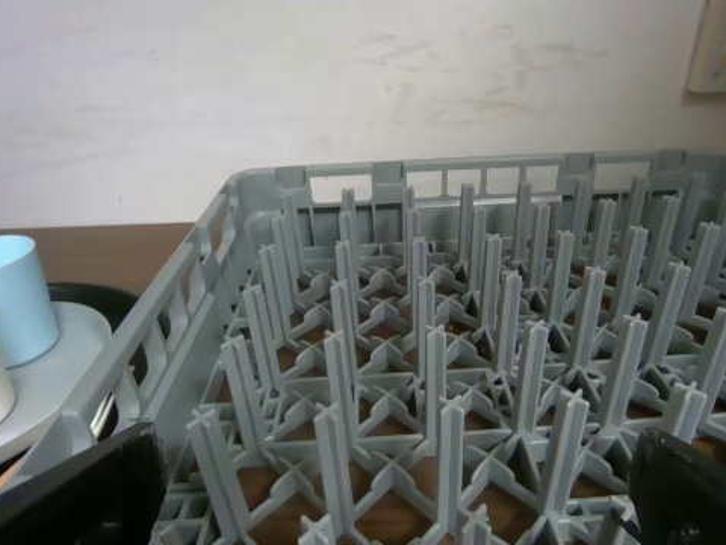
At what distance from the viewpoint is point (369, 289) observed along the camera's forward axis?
43.4 centimetres

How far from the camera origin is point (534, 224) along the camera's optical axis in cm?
46.9

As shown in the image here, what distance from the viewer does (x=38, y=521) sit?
0.066 meters

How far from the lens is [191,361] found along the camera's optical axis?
319mm

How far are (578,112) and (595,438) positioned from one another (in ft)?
1.361

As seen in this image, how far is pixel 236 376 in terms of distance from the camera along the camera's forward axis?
266 millimetres

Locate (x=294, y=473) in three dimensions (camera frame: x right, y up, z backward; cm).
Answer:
(-3.6, -10.8, -26.7)

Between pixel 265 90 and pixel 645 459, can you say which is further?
pixel 265 90

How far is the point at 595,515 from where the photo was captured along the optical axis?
235 mm

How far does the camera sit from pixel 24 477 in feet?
0.611

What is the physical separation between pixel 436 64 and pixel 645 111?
9.95 inches

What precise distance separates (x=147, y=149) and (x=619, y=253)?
0.538 metres

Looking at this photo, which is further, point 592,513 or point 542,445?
point 542,445

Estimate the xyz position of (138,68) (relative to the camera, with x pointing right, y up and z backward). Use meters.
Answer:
(-0.248, 0.226, -0.559)

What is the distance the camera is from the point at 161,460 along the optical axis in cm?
9.8

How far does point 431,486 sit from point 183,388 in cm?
15.9

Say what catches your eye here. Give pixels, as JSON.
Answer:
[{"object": "rack", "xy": [445, 303]}]

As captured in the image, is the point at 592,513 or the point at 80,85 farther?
the point at 80,85
